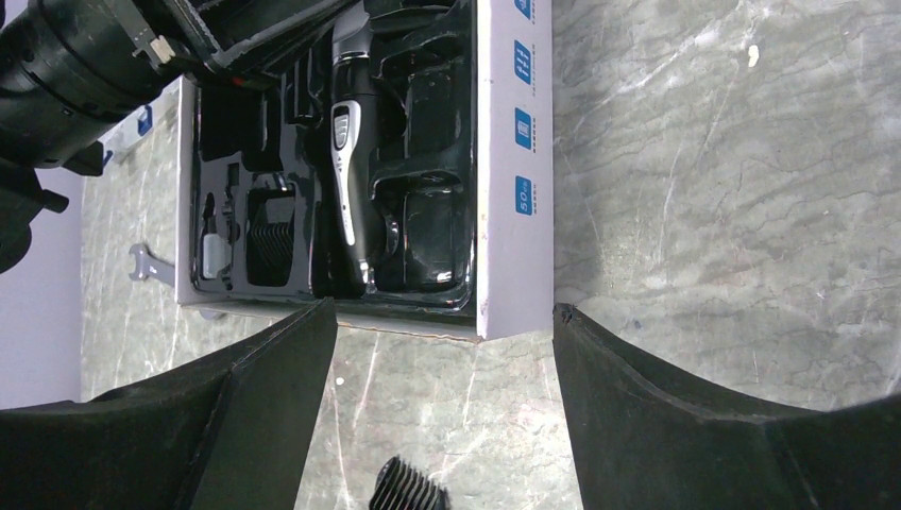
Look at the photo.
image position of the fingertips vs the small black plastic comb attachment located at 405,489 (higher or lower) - Higher
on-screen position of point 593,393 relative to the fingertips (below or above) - Below
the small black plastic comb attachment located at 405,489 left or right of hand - Left
